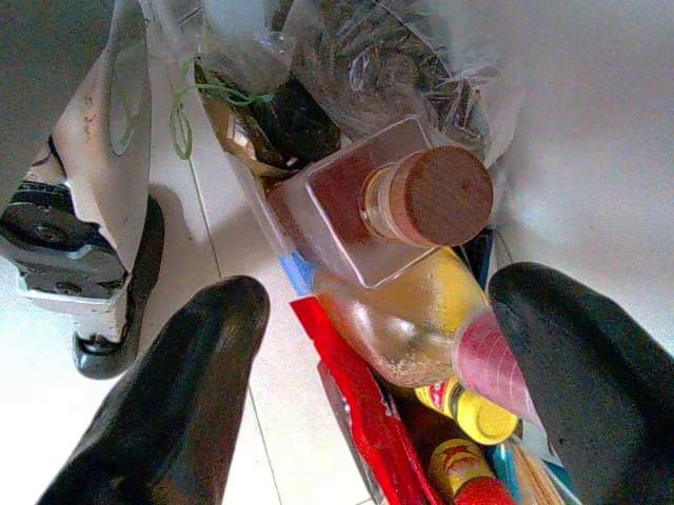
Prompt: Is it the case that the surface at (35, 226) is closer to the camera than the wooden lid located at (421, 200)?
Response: No.

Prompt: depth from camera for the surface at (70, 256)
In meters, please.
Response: The depth is 0.255 meters.

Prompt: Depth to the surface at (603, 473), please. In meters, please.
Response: Roughly 0.069 meters.

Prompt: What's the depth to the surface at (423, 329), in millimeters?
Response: About 192 millimeters from the camera.

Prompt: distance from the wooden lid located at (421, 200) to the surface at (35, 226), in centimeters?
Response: Looks like 22.0 centimeters.

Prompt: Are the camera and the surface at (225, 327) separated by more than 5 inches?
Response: No.

